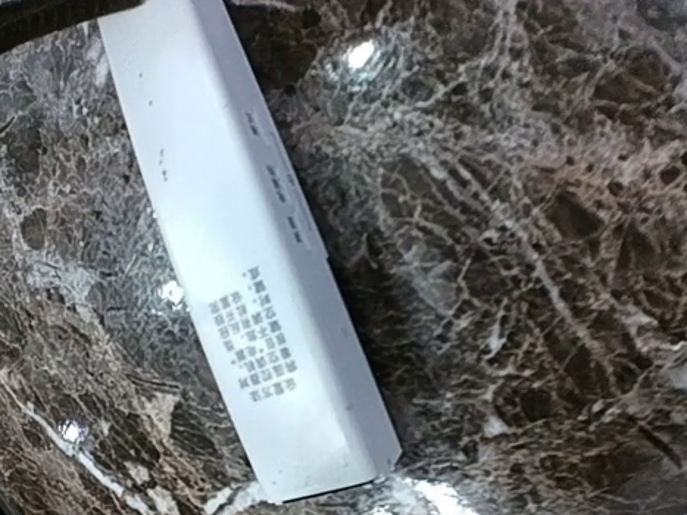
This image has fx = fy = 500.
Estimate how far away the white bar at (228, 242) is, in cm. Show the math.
Actual size ≈ 3.2 cm
Opposite edges: (174, 263), (307, 212)
Apparent size = √((307 − 174)² + (263 − 212)²) = 142 px
Distance from the camera = focal length × actual size ÷ apparent size = 500 × 3.2 ÷ 142 = 11.3 cm
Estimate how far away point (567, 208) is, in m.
0.103
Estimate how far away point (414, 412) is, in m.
0.124
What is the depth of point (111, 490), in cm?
16.9
